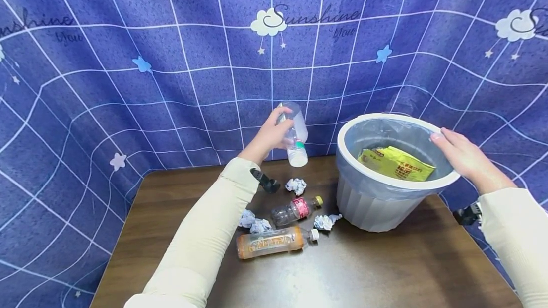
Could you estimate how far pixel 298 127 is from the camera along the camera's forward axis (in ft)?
2.002

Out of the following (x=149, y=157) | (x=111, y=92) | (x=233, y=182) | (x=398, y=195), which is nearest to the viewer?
(x=233, y=182)

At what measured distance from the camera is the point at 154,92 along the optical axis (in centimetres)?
64.4

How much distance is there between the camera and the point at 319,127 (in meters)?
0.769

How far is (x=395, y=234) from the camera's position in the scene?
2.232ft

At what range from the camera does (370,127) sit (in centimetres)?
64.2

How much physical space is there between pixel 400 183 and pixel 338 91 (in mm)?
335

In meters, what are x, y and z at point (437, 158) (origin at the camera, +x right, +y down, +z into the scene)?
(0.400, 0.013, 0.579)

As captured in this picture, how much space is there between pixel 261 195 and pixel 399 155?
0.415 meters

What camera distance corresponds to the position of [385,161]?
0.647 m

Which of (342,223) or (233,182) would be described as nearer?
(233,182)

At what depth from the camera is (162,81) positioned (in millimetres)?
605

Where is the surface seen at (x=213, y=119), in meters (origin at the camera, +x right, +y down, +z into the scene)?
(-0.180, -0.115, 0.698)

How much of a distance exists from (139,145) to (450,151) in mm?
876

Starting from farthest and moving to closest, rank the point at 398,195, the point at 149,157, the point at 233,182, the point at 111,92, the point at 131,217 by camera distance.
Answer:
the point at 149,157
the point at 131,217
the point at 111,92
the point at 398,195
the point at 233,182

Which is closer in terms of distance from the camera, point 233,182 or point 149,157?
point 233,182

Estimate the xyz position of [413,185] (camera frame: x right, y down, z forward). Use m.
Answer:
(0.273, 0.069, 0.467)

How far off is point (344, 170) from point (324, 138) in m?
0.247

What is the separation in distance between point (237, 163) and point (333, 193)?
45.1 cm

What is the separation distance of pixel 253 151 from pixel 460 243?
636 millimetres

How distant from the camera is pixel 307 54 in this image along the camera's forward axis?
1.842 ft

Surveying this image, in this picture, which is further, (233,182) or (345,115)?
(345,115)

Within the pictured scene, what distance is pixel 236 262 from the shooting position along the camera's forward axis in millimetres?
639
